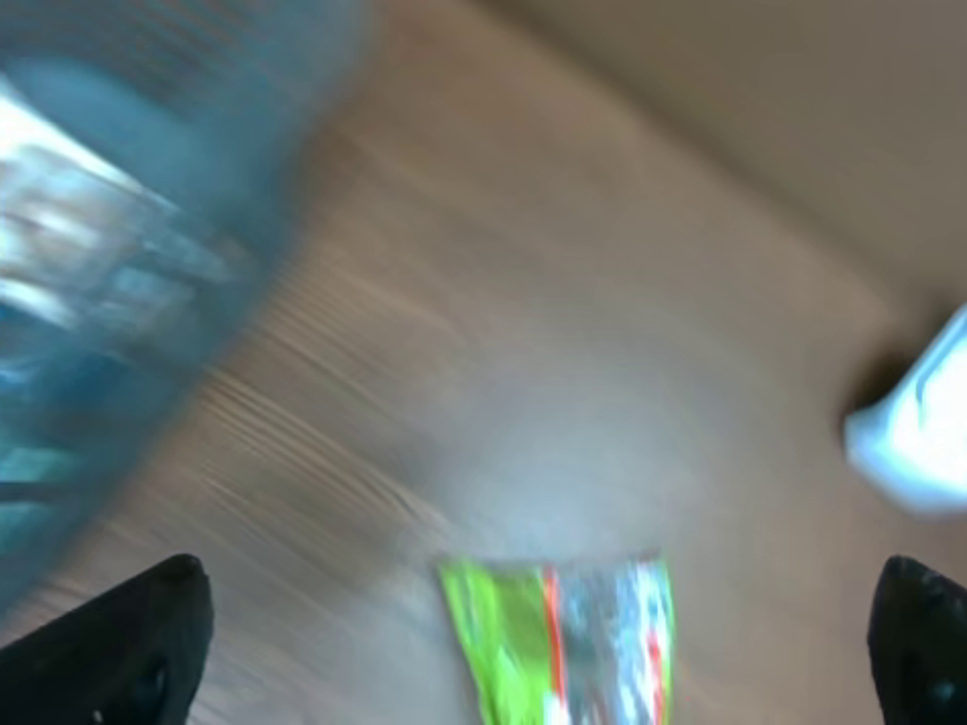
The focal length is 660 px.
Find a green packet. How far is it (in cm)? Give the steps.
Position in the image: (564, 630)
Edge pixels: (461, 643), (673, 641)
Apparent size = sqrt((673 - 461)**2 + (643 - 641)**2) = 212 px
True size ~ 15.8 cm
Distance = focal length * true size / apparent size = 660 * 15.8 / 212 = 49.2 cm
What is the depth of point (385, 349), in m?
0.495
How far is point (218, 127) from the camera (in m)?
0.479
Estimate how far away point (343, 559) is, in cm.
46.1
